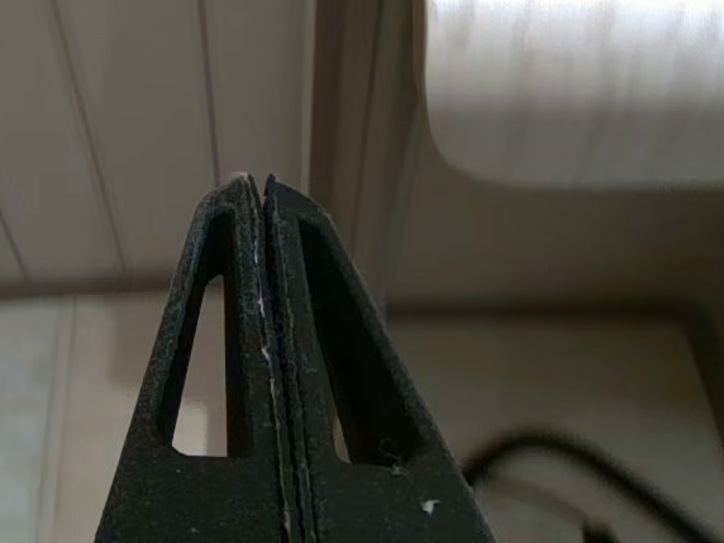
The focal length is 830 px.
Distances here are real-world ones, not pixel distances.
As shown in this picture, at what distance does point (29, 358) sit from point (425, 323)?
0.52m

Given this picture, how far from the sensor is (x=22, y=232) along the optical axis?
0.95 m

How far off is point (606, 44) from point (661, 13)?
0.02 meters

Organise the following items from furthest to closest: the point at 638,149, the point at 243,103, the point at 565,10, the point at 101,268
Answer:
1. the point at 101,268
2. the point at 243,103
3. the point at 638,149
4. the point at 565,10

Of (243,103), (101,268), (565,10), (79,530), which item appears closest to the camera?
(565,10)

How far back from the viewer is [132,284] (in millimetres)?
1071

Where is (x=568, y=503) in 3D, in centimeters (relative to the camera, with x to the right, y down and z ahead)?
(22.7, 26.3, 101.4)

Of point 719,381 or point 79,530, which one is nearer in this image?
point 79,530

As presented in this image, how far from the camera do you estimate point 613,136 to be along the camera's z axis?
266mm

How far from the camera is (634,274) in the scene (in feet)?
3.55

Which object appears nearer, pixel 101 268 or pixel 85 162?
pixel 85 162

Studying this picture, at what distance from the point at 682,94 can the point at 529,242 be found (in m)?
0.77

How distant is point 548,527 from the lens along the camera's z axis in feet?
3.28

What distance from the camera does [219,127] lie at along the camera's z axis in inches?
32.42

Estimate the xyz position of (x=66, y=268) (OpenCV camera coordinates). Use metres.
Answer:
(-0.385, -0.002, 1.026)

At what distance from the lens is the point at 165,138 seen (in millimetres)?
829

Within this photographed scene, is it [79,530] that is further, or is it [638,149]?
[79,530]

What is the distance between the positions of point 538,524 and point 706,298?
0.36 metres

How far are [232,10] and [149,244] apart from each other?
391mm

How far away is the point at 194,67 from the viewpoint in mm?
745

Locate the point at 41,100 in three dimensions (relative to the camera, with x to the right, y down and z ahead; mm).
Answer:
(-313, -168, 758)

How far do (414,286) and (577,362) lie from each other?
21.8 cm

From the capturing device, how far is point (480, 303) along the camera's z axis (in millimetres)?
1114
